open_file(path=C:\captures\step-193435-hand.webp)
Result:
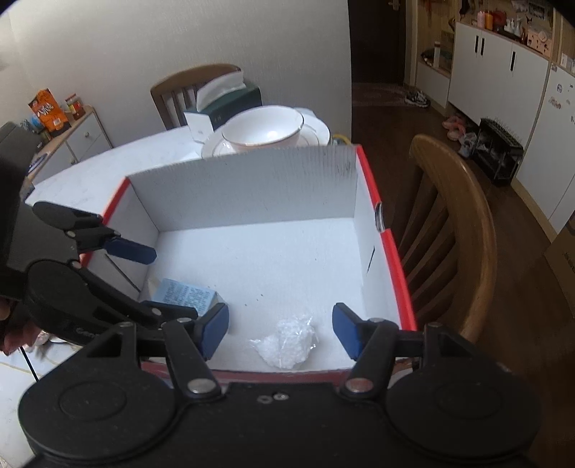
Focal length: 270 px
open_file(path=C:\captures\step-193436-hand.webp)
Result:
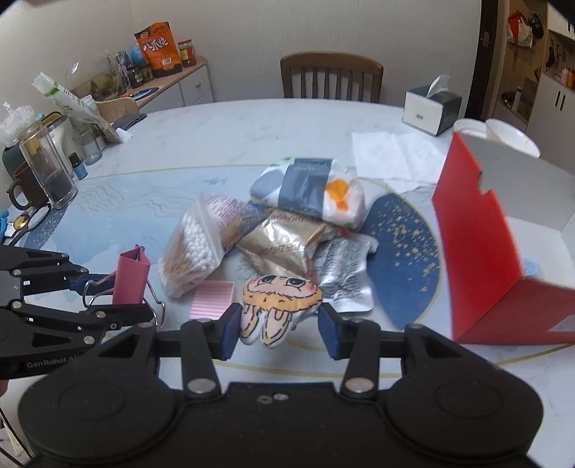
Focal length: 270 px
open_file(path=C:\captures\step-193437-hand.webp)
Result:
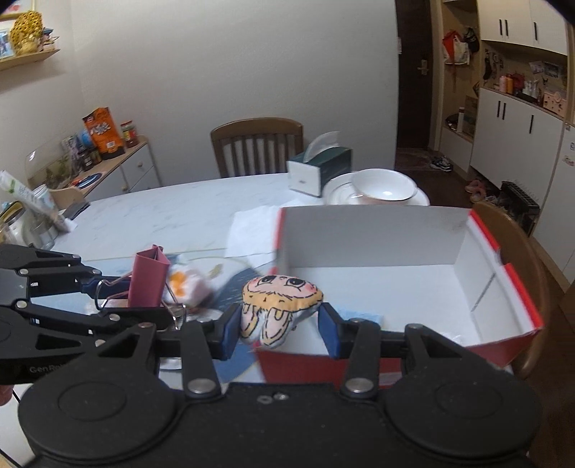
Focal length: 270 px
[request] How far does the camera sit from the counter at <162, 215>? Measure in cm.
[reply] The camera is 58.9 centimetres from the counter at <162, 215>.
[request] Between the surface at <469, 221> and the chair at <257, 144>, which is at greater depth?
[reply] Probably the chair at <257, 144>.
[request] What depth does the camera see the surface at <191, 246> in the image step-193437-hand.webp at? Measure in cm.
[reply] About 48.4 centimetres from the camera.
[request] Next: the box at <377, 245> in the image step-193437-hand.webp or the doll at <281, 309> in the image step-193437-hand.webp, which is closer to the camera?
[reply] The nearer one is the doll.
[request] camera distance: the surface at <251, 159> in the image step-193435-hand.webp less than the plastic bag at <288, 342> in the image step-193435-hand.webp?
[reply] no
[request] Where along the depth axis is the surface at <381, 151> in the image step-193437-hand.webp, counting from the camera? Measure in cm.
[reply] I'd estimate 127.3 centimetres.
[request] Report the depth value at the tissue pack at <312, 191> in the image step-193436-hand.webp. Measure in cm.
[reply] 25.7 centimetres from the camera.
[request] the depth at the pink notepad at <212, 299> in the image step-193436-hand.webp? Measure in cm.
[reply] Looks like 24.6 centimetres.
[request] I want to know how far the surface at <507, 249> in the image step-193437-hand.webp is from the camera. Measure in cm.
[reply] 40.5 centimetres, roughly.
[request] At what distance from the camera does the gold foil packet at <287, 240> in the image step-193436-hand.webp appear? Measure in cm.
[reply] The gold foil packet at <287, 240> in the image step-193436-hand.webp sits about 23.7 centimetres away.
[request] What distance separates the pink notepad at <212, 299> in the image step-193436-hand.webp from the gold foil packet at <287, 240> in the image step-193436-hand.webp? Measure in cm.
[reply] roughly 9.0 centimetres
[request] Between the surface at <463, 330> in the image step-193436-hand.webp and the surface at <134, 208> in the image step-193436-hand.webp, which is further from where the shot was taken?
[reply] The surface at <134, 208> in the image step-193436-hand.webp, by depth.
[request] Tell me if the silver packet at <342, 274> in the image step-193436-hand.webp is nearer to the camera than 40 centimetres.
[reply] yes
